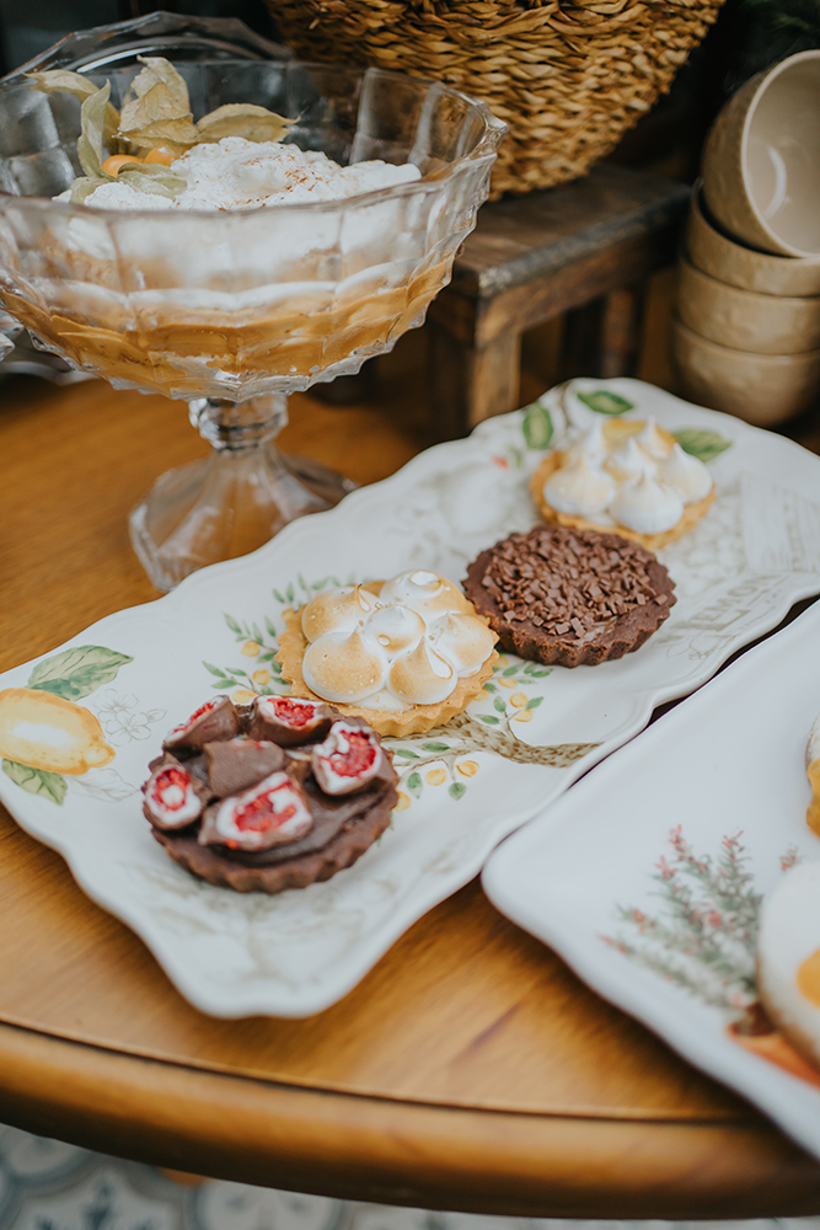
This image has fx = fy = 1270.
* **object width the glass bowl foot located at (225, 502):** 3.7 inches
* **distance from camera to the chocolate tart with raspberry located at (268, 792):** 16.3 inches
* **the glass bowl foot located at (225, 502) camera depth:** 23.5 inches
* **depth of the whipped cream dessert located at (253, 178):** 19.3 inches
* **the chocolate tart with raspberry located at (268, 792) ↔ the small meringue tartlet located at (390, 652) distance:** 3.7 inches
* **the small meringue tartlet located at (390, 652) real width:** 3.3 inches
